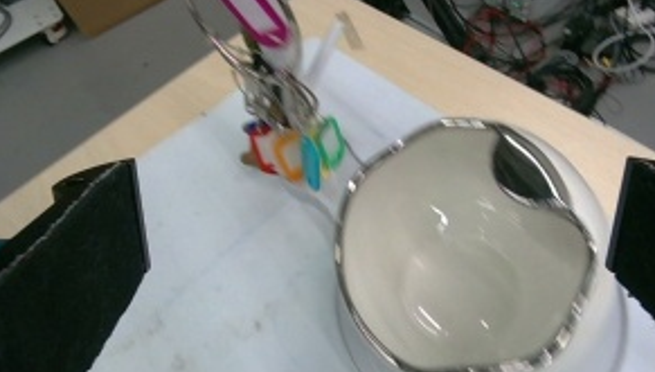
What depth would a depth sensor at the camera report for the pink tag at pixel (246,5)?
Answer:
Roughly 9.3 inches.
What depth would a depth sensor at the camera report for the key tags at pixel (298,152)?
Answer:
Roughly 13.0 inches.
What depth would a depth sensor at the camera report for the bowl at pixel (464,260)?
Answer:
Roughly 11.3 inches.
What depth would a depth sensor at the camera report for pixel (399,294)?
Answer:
Roughly 11.3 inches.
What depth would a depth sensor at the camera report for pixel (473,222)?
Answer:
Roughly 11.3 inches.
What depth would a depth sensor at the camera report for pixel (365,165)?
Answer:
Roughly 10.6 inches.
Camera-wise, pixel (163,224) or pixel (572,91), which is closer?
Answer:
Pixel (163,224).
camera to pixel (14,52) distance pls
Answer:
Roughly 66.8 inches.
